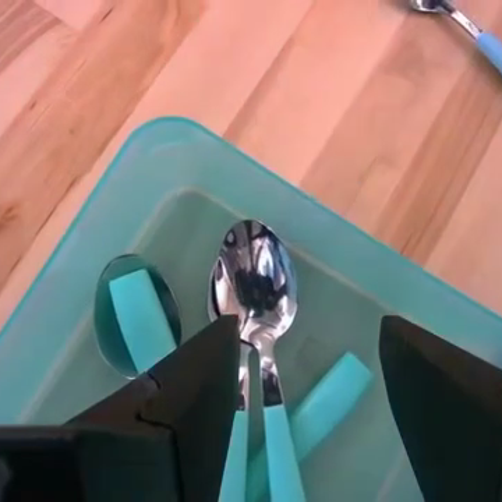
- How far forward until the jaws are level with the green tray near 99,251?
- 10.7 cm ahead.
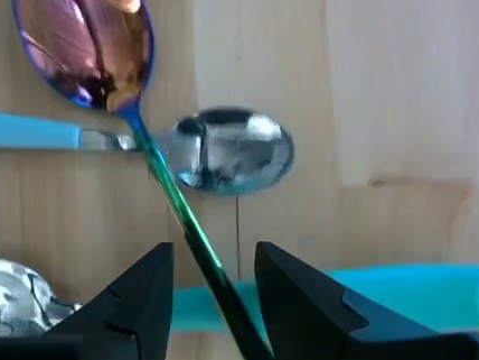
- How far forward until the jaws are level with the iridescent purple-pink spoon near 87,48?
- 2.5 cm ahead.
